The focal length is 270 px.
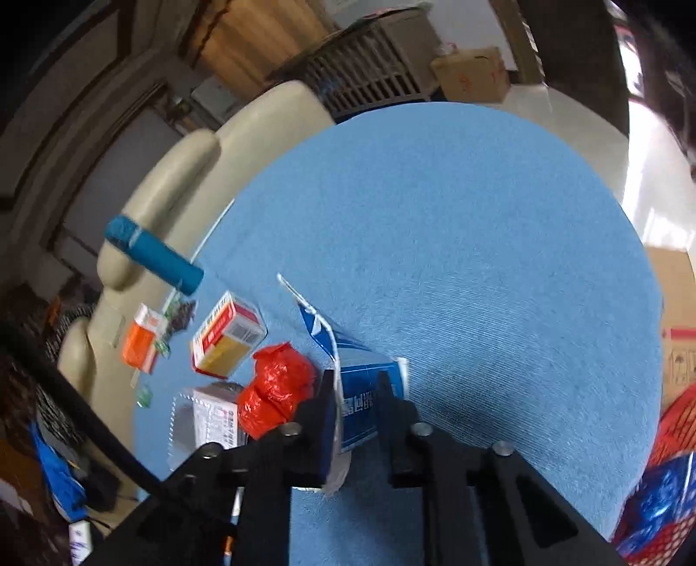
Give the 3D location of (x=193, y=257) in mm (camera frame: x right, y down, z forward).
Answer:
(-406, -127, 589)

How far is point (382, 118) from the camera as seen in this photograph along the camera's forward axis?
1.298 ft

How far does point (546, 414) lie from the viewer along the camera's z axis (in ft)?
0.352

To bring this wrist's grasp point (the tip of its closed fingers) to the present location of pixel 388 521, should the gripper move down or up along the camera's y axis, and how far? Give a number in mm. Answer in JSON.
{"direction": "down", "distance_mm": 92}

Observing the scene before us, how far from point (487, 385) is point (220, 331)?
22.7 cm

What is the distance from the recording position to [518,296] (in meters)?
0.147

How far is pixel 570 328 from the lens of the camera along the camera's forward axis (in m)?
0.118

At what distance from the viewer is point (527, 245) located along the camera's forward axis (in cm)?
15.7

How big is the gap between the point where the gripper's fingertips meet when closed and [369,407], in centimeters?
1.6

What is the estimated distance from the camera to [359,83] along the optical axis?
4.984 ft

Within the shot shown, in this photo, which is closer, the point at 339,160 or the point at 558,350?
the point at 558,350

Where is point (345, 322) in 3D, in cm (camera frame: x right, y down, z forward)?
(-0.6, 1.2, 21.5)

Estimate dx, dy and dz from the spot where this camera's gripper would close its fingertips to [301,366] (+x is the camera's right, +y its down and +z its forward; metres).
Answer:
(-0.036, 0.004, 0.048)

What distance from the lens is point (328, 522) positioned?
137 mm

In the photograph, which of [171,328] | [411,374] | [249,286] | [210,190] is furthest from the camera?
[210,190]

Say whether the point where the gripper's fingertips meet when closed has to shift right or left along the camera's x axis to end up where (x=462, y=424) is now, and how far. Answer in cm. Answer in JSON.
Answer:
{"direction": "right", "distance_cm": 6.1}

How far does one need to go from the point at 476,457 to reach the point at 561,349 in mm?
97

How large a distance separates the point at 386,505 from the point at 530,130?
0.372 metres

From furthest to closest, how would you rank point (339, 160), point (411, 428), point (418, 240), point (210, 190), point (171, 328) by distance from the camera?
1. point (210, 190)
2. point (171, 328)
3. point (339, 160)
4. point (418, 240)
5. point (411, 428)

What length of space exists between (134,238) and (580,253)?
23.42 inches

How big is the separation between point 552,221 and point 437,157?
0.157 m

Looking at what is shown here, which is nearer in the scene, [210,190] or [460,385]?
[460,385]

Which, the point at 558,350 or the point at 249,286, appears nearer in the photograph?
the point at 558,350

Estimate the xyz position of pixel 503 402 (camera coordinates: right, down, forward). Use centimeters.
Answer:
(8.3, 5.3, 12.5)

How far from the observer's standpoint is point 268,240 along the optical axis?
1.210ft

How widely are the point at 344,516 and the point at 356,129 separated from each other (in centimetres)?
55.3

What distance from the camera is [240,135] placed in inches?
24.07
